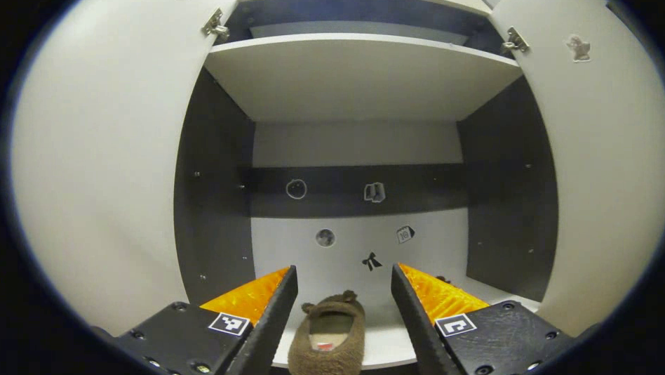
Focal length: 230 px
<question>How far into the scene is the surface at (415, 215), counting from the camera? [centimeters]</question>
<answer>Roughly 43.6 cm</answer>
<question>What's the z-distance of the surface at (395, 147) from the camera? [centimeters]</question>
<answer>Roughly 45.4 cm</answer>
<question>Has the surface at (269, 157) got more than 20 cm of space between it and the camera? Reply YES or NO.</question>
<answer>YES</answer>
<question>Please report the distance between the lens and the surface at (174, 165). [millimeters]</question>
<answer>Roughly 192 mm</answer>
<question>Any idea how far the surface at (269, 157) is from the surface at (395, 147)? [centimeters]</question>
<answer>Roughly 26.5 cm</answer>
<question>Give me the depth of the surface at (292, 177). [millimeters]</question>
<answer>Roughly 441 mm</answer>
